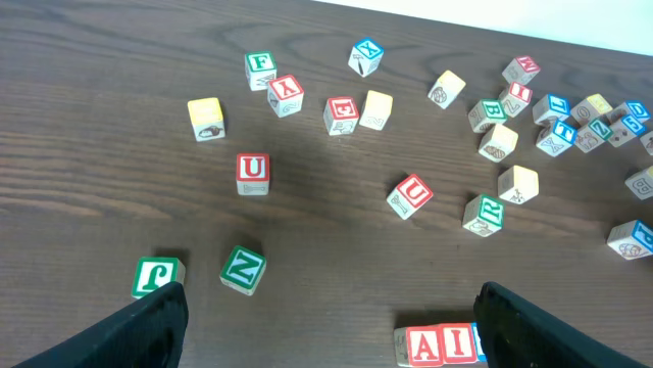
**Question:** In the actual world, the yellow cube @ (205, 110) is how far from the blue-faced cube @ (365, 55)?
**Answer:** 8.1 inches

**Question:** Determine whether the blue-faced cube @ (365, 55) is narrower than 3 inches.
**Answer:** yes

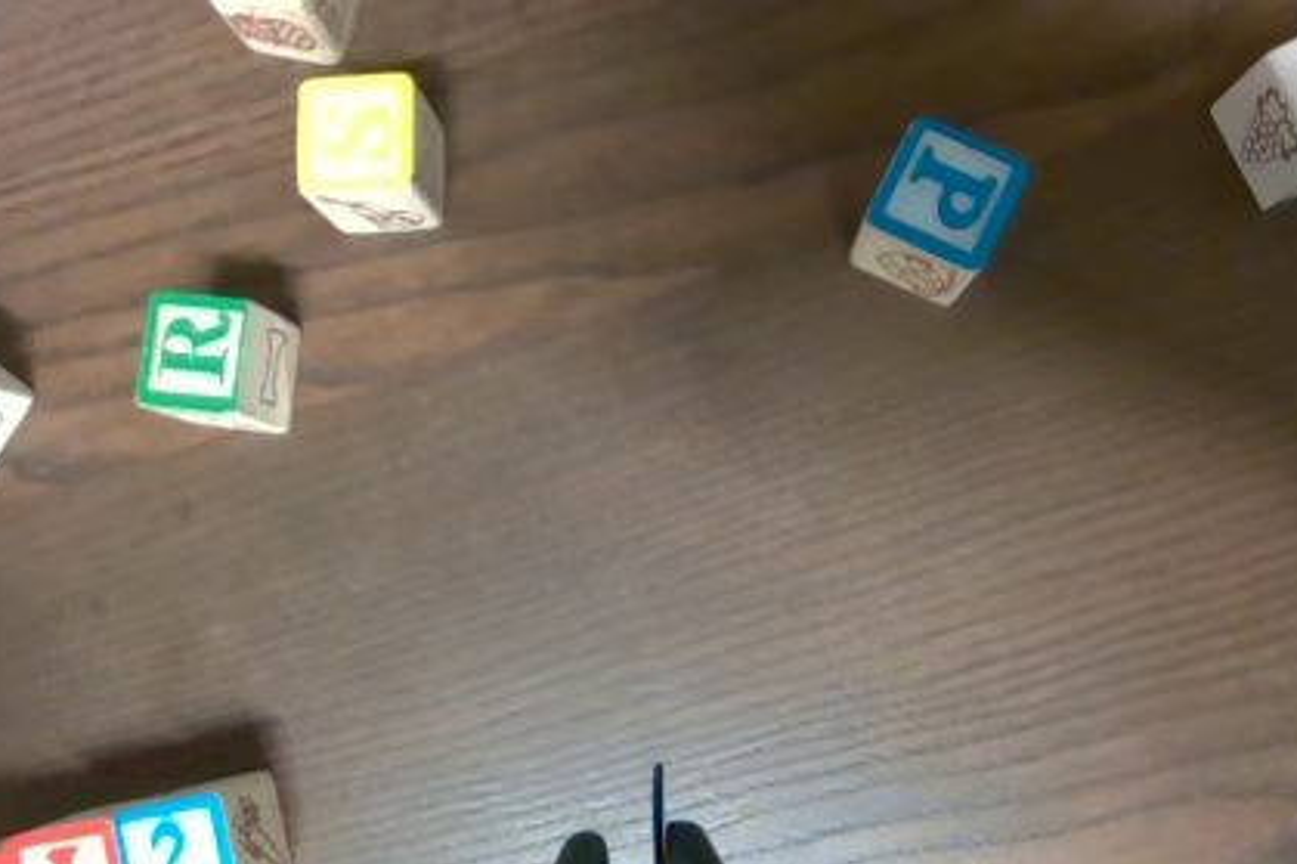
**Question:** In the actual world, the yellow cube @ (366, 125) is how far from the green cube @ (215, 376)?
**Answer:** 2.9 inches

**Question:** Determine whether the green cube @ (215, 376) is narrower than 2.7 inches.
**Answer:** yes

